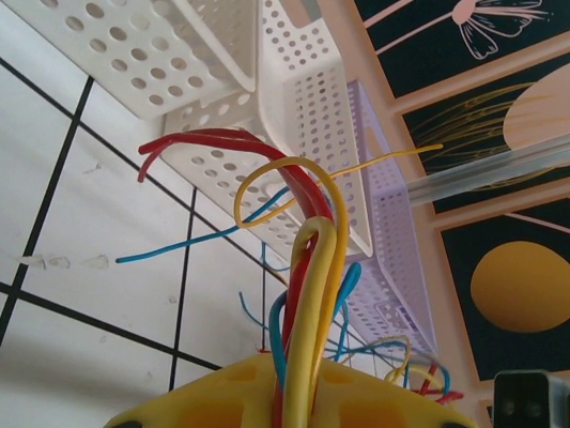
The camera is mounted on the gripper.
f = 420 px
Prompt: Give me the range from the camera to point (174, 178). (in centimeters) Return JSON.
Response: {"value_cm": 29.0}

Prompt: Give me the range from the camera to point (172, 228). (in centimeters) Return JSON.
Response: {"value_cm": 27.4}

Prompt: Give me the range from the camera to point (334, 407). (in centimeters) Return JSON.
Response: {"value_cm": 7.1}

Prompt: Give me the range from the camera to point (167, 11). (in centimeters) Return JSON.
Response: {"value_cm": 20.0}

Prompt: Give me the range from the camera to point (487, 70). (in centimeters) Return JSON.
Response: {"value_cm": 70.5}

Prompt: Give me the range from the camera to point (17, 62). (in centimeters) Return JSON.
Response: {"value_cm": 20.3}

